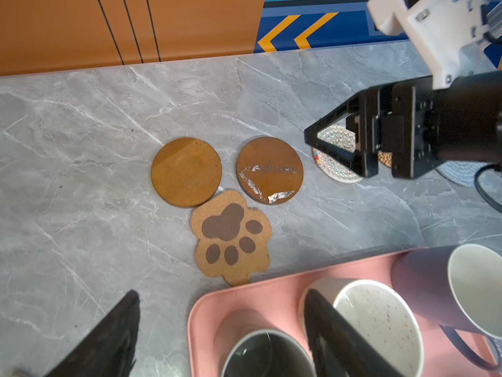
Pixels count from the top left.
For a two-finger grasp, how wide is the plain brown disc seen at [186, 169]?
108 millimeters
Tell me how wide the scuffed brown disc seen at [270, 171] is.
107 millimeters
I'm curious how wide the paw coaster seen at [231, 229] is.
117 millimeters
